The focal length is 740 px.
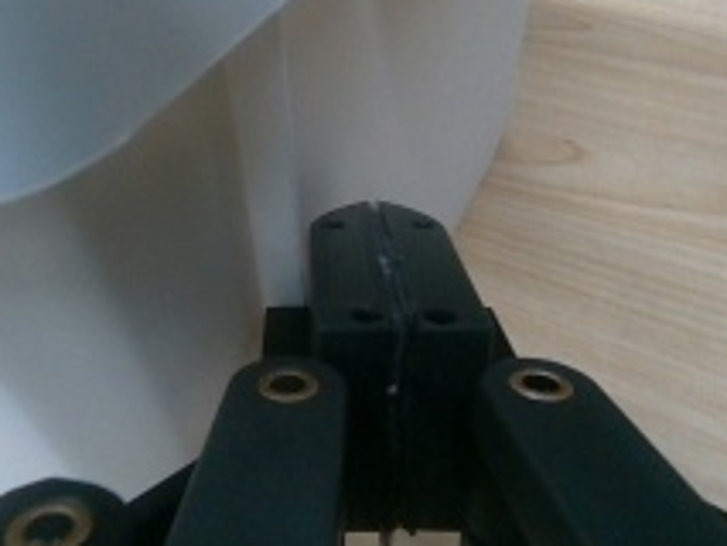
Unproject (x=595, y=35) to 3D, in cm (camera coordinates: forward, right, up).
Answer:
(24.9, 7.6, 7.9)

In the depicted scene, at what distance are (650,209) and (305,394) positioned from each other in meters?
0.151

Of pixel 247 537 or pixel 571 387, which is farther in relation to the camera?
pixel 571 387

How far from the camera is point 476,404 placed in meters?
0.077

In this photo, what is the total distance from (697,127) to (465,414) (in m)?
0.170

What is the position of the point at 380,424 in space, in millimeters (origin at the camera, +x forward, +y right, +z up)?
(82, 2, -16)

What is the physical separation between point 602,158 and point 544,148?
1.6 centimetres

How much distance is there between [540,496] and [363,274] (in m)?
0.035

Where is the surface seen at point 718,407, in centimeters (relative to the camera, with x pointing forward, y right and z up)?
(16.1, 7.2, -2.7)

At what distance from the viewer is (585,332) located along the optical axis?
17.4 centimetres

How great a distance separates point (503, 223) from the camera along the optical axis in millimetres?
196

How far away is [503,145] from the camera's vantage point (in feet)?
0.708

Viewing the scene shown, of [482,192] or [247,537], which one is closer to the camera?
[247,537]

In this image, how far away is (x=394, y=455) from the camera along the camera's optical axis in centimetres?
8.3

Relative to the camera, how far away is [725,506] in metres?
0.147

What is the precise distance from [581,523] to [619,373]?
0.378 ft

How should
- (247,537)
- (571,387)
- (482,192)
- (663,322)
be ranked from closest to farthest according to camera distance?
(247,537) < (571,387) < (663,322) < (482,192)

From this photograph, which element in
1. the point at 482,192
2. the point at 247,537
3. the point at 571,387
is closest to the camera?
the point at 247,537

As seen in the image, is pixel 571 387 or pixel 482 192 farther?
pixel 482 192

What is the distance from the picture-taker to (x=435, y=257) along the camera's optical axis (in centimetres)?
9.4

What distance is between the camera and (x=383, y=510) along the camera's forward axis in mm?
85

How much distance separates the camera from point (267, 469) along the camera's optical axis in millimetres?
62

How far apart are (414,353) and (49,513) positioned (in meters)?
0.038
